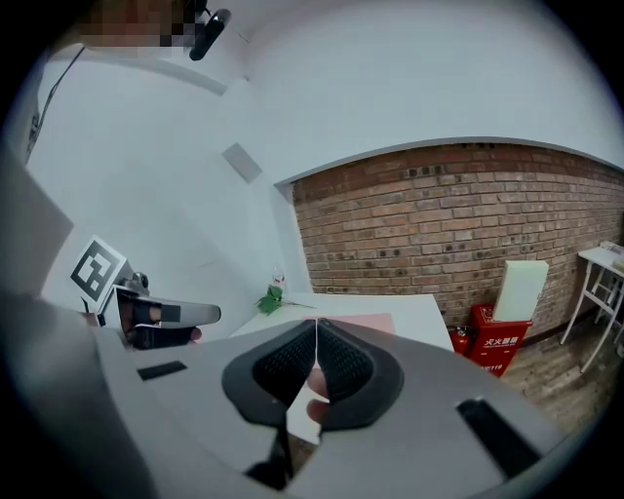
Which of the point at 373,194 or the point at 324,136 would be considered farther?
the point at 373,194

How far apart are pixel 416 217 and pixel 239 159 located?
3.297 ft

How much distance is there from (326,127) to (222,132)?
625mm

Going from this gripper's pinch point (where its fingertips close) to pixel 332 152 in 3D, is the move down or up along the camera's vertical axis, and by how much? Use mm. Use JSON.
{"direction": "up", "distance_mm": 514}

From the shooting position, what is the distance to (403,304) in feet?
1.753

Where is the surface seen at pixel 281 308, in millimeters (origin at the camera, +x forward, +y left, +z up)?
(710, 163, -305)

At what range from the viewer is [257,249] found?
2.841ft

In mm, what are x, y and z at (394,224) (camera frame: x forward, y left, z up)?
(725, -435, 129)

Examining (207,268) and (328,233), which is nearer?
(207,268)

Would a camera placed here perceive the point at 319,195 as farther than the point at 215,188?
Yes

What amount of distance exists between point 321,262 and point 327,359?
2.926 ft

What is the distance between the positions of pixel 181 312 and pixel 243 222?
2.486 ft

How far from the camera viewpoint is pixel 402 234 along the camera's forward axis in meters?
0.717

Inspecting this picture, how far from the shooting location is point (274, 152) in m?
0.747

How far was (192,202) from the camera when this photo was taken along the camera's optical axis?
1.809 ft

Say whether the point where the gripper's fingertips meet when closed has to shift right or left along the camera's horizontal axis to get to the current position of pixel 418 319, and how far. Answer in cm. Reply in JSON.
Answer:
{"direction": "right", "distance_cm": 38.6}

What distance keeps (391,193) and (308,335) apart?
81.1 centimetres

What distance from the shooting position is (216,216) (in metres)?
0.658

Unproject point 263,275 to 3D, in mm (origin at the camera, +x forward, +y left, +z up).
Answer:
(879, 307, -166)

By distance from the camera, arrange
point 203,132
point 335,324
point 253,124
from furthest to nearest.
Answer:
point 253,124
point 203,132
point 335,324

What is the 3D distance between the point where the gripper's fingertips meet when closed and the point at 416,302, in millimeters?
626

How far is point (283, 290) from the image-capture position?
0.783 m

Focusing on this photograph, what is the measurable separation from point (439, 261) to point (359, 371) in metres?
0.888

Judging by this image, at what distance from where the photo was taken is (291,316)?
63.6 centimetres

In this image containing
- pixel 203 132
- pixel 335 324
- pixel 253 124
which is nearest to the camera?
pixel 335 324

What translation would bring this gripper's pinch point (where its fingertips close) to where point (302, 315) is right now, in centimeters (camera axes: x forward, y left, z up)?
(52.1, 4.0, -24.7)

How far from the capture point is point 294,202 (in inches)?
37.78
